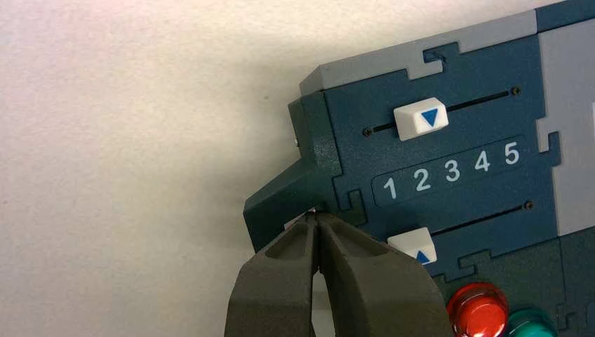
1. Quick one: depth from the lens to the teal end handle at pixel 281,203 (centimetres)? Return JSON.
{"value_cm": 14.3}
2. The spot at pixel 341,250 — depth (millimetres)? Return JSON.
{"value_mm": 94}
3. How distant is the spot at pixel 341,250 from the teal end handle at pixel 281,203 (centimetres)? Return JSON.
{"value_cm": 5.4}
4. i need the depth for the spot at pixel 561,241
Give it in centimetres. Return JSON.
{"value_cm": 15.5}
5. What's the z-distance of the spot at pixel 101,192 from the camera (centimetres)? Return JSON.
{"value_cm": 20.2}
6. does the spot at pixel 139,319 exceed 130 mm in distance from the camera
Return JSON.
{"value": true}
